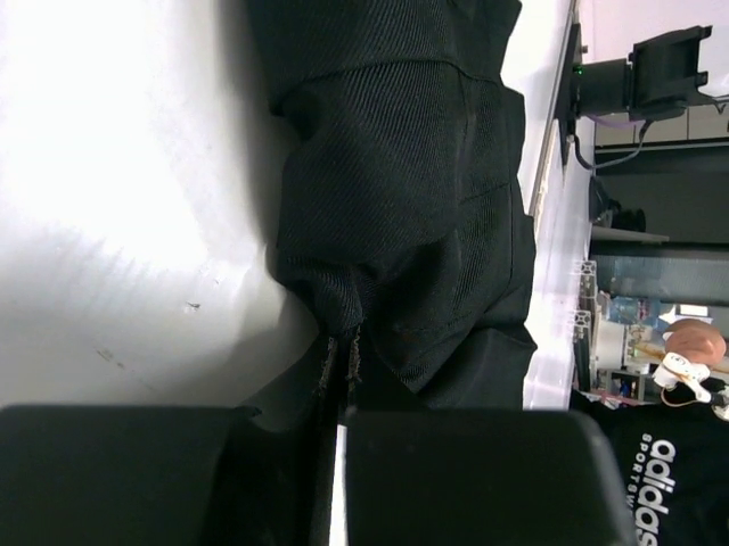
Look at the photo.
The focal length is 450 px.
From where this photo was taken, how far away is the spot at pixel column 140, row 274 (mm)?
around 91 millimetres

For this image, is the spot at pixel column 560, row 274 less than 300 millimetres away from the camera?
no

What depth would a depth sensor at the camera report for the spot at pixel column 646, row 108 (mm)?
around 517 millimetres

